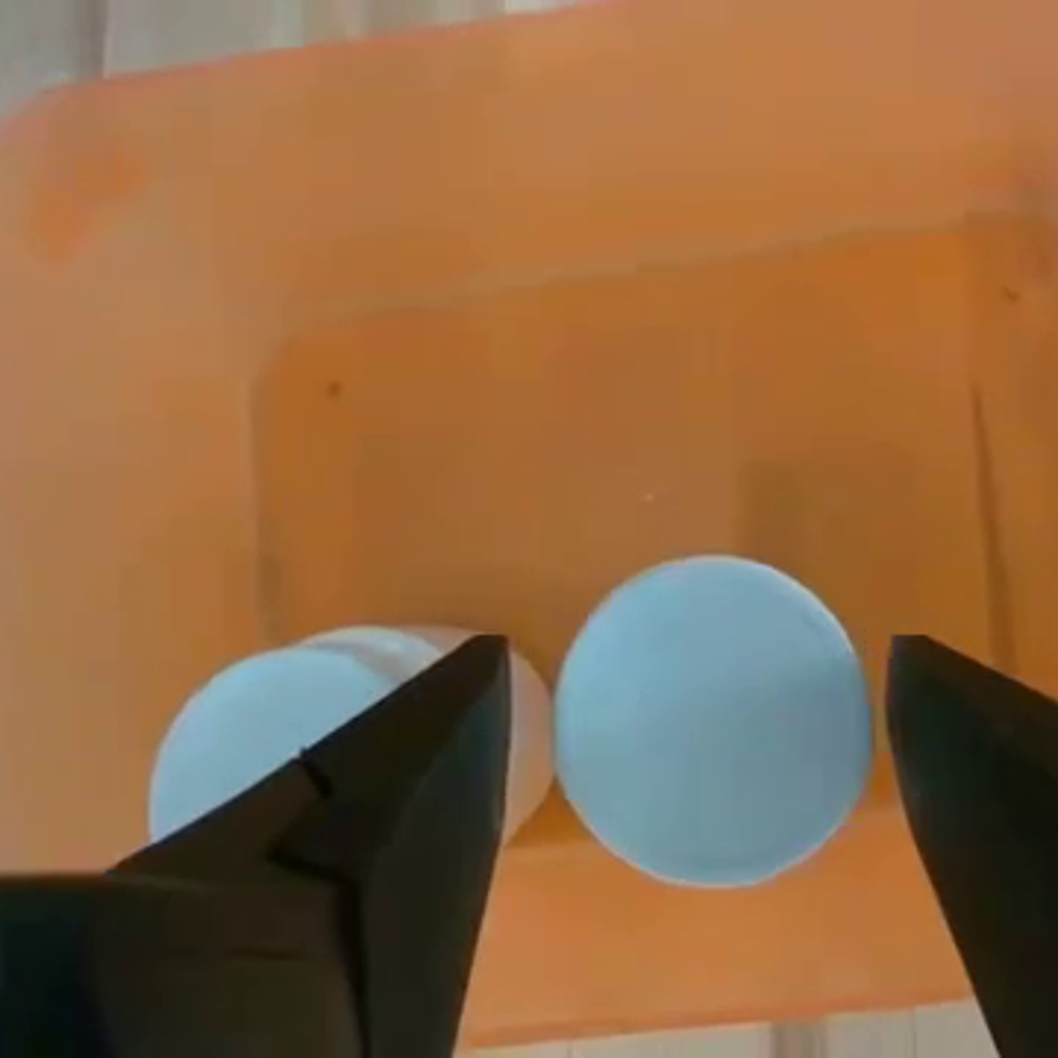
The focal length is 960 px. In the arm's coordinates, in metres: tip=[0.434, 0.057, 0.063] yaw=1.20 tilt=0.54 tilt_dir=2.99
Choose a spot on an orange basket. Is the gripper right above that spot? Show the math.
Orange basket: at (924, 298)
Going straight down, the gripper lands at: (721, 690)
Error right in the picture ≈ 0.038 m
Error up in the picture ≈ 0.074 m
Picture right, in the arm's axes = (cos(yaw), sin(yaw)) = (cos(1.20), sin(1.20)) = (0.362, 0.932)
Picture up, in the arm's axes = (-sin(yaw), cos(yaw)) = (-0.932, 0.362)
Move = error right × picture right + error up × picture up = 0.038 × (0.362, 0.932) + 0.074 × (-0.932, 0.362) = (-0.055, 0.062) m
New position = tip + move = (0.434, 0.057) + (-0.055, 0.062) = (0.379, 0.119) m
Length of the move = √((-0.055)² + 0.062²) = 0.083 m
Lined up (within 0.02 m)? 0.083 ≥ 0.02, so no
